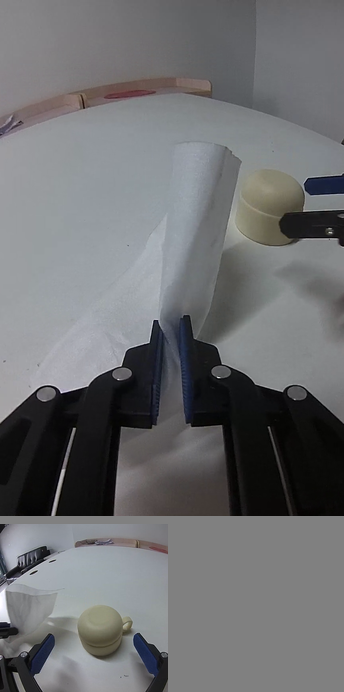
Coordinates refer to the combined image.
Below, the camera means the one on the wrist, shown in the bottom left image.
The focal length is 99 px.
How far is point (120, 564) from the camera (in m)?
0.448
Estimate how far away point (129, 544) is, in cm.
110.6
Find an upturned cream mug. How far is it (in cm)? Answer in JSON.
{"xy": [100, 629], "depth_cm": 11.8}
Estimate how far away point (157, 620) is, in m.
0.172
